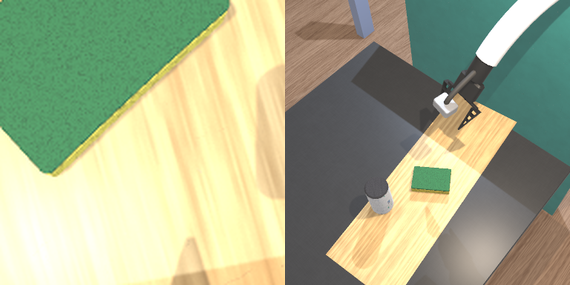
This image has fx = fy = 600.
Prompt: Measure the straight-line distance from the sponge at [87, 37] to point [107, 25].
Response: roughly 0.010 meters

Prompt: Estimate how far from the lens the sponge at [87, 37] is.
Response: roughly 0.260 meters

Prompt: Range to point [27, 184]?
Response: roughly 0.279 meters

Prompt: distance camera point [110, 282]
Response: roughly 0.274 meters

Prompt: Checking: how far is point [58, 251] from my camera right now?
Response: roughly 0.276 meters

